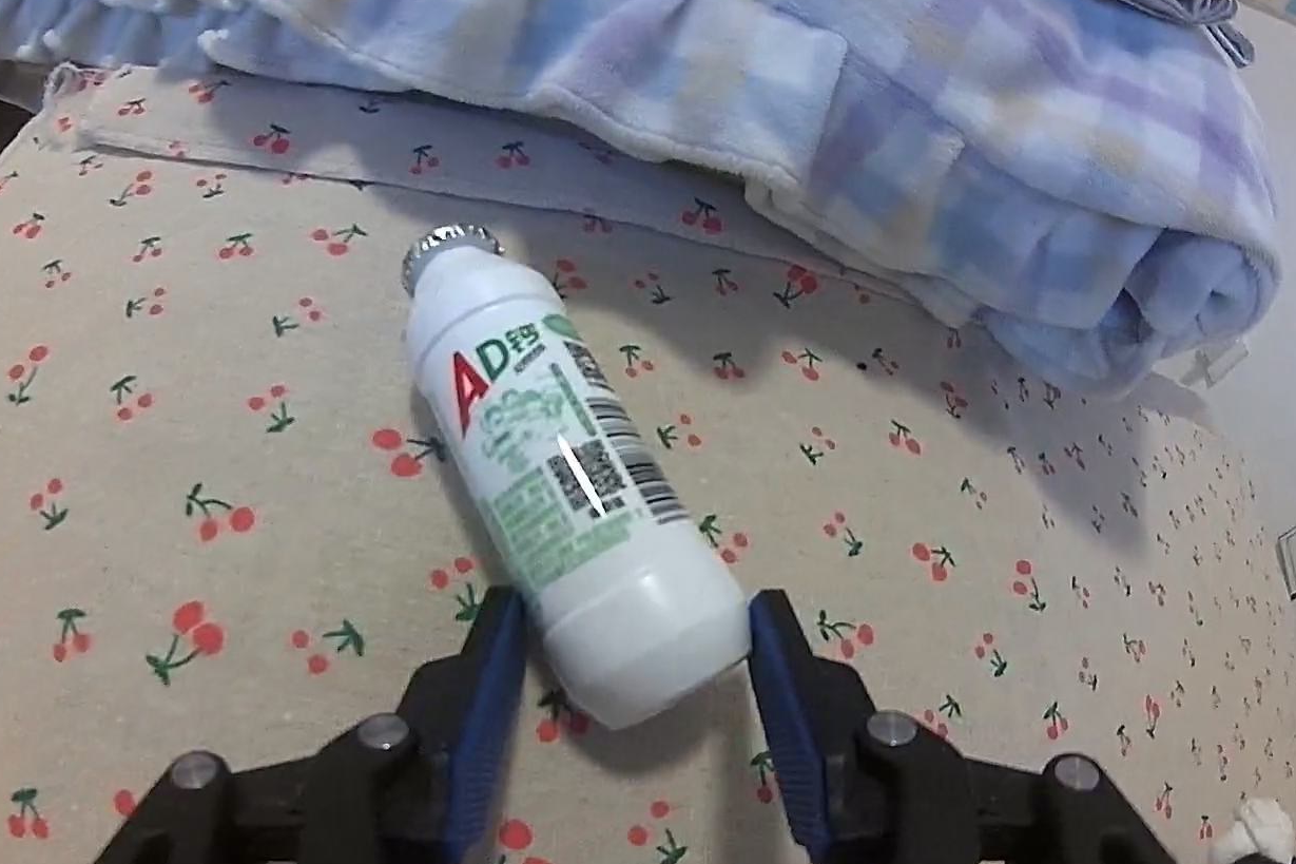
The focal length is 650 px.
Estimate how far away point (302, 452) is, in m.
0.131
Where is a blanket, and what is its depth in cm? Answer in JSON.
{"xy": [1044, 156], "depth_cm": 15.7}
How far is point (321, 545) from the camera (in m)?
0.122
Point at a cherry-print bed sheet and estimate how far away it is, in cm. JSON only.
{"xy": [142, 499], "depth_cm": 11.0}
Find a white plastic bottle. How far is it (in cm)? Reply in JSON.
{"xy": [640, 613], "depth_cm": 10.3}
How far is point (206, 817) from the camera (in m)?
0.055
